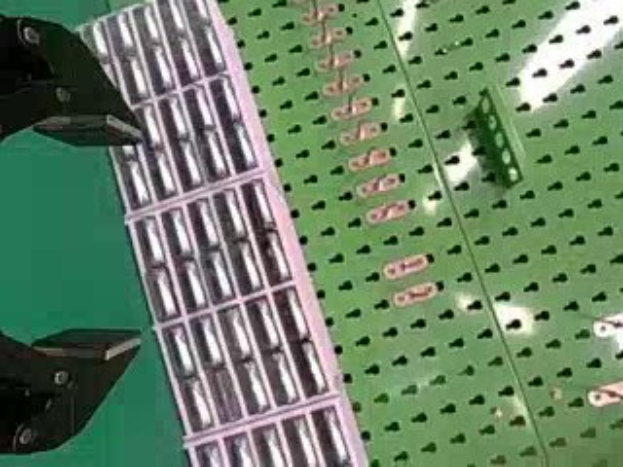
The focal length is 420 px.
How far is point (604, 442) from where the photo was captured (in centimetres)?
65.5

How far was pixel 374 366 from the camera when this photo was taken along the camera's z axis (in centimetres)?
72.4

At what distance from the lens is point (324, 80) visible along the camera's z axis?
0.778 m

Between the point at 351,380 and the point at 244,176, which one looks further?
the point at 351,380

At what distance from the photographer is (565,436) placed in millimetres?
663

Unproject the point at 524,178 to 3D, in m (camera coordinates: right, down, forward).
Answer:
(0.340, -0.088, 0.661)

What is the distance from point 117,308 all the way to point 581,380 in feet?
2.357

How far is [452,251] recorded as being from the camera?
0.729 m

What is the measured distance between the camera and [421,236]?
28.63 inches

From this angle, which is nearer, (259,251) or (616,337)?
(259,251)

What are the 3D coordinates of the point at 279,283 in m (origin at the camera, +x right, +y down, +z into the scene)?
(-0.045, 0.070, 0.593)

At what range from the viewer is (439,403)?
2.278ft

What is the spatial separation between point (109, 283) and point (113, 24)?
1.363ft

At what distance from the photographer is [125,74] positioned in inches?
25.75

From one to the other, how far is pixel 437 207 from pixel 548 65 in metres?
0.324

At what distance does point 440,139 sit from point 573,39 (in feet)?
0.973

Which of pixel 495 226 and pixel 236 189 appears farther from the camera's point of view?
pixel 495 226

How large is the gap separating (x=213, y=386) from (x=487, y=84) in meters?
0.632

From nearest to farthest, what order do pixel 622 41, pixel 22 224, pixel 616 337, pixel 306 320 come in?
pixel 22 224, pixel 306 320, pixel 616 337, pixel 622 41

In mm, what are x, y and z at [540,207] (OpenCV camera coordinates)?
(393, -45, 710)

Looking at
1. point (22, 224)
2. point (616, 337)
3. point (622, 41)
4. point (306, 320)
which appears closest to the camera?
point (22, 224)

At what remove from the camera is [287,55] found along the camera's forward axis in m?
0.792

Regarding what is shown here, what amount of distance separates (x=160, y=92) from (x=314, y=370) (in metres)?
0.472
